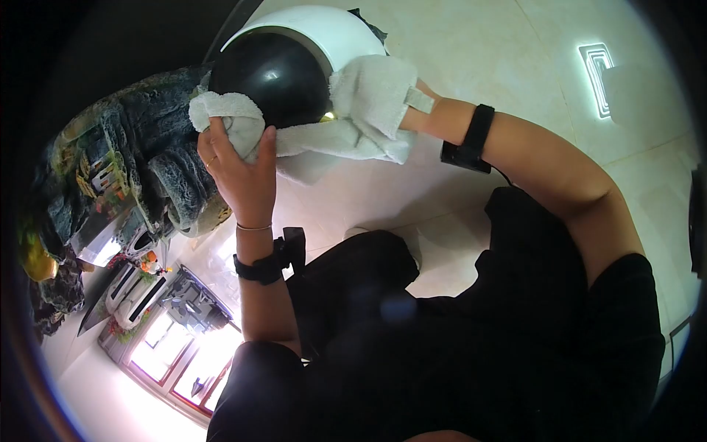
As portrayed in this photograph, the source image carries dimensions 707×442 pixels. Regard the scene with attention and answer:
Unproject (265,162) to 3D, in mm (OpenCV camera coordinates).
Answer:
(-108, -66, 234)

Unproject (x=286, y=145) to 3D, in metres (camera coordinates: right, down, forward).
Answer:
(-0.088, -0.088, 0.245)

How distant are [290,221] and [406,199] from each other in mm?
488

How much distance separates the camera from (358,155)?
10.68 inches

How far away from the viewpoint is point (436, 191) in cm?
55.3

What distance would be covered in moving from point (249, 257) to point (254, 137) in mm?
145

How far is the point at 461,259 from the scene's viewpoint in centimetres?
64.2

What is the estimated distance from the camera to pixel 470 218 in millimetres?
557

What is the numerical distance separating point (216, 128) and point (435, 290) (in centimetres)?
79.0

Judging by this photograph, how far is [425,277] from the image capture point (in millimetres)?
756

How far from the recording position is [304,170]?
30.4 centimetres

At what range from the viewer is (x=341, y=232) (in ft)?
2.530

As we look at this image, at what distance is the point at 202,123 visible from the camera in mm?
196

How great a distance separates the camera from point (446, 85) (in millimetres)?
370

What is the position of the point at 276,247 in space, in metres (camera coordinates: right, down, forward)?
(-0.114, 0.035, 0.287)
